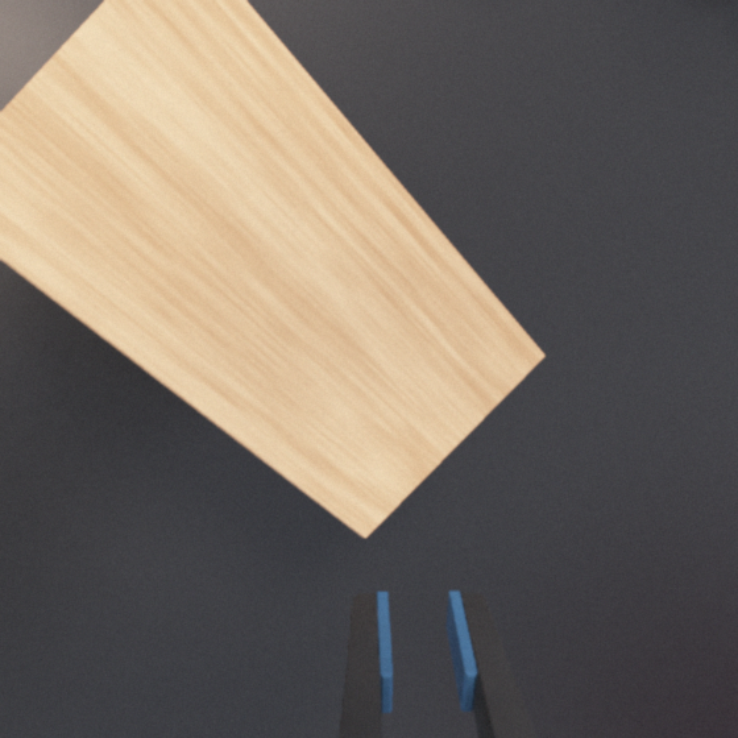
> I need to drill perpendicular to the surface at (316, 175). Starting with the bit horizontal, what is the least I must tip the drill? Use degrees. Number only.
90
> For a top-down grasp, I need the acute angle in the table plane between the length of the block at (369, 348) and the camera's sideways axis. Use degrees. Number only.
46
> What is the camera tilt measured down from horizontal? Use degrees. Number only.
66
